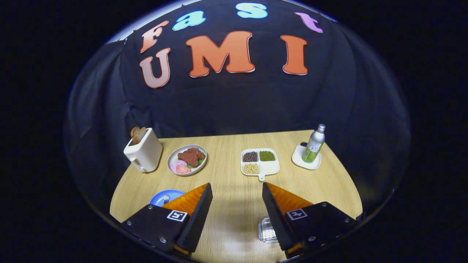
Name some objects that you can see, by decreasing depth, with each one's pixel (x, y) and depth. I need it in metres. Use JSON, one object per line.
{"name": "white divided plate", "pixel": [173, 157], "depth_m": 0.539}
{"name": "brown meat", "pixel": [191, 159], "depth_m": 0.511}
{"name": "white divided plate", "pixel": [296, 157], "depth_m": 0.486}
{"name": "white divided plate", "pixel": [266, 168], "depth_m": 0.452}
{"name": "white toaster", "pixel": [145, 155], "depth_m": 0.419}
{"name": "silver green bottle", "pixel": [317, 139], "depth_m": 0.379}
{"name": "blue plate", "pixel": [157, 200], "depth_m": 0.314}

